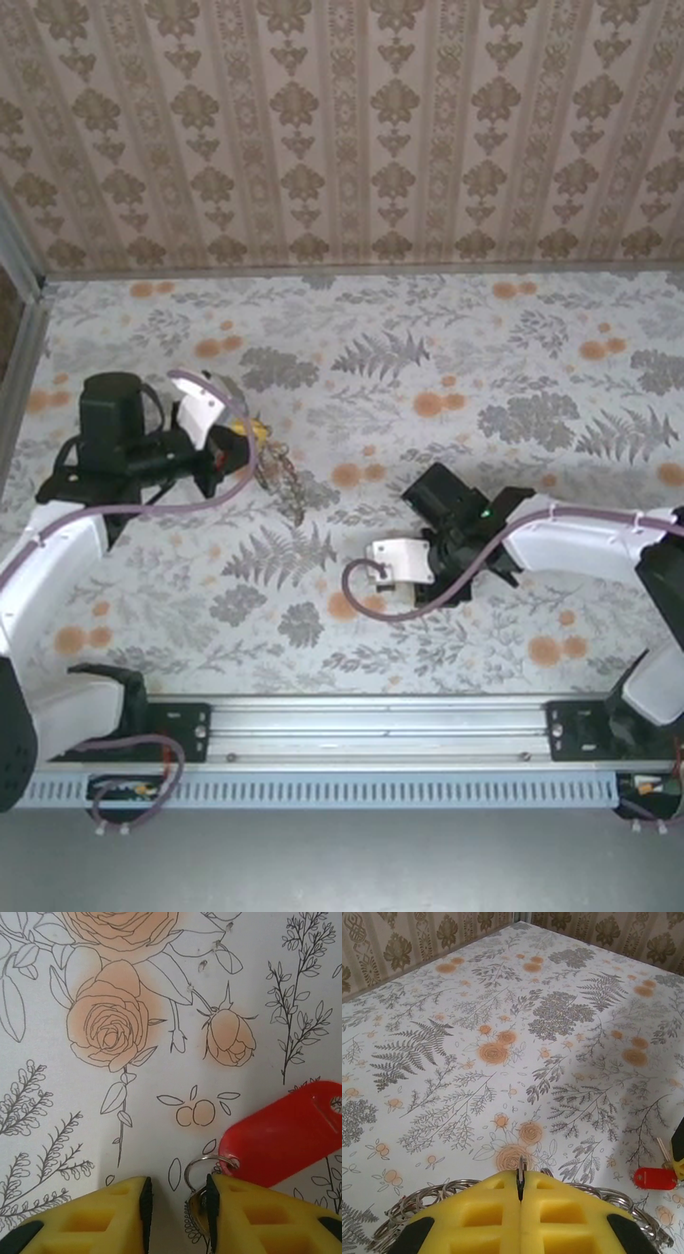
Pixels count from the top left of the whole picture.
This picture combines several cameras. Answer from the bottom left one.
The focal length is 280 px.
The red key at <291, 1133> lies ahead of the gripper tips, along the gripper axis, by 0.007 meters.
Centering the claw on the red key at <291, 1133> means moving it 0.038 meters to the right and 0.017 meters up.
